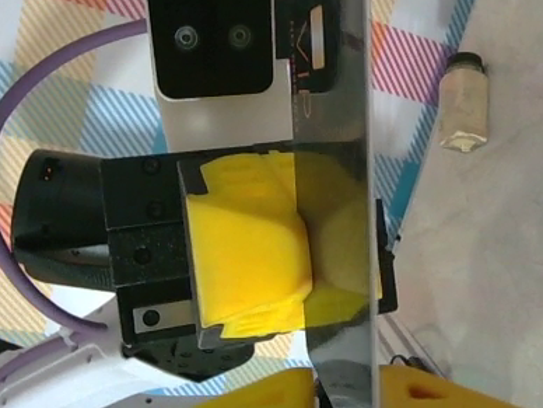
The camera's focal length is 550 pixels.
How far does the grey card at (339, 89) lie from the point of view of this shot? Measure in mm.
Approx. 93 mm
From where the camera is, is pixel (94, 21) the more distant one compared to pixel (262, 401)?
Yes
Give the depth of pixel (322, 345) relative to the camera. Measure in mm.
Approx. 119 mm
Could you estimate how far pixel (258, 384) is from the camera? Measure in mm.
Approx. 85 mm
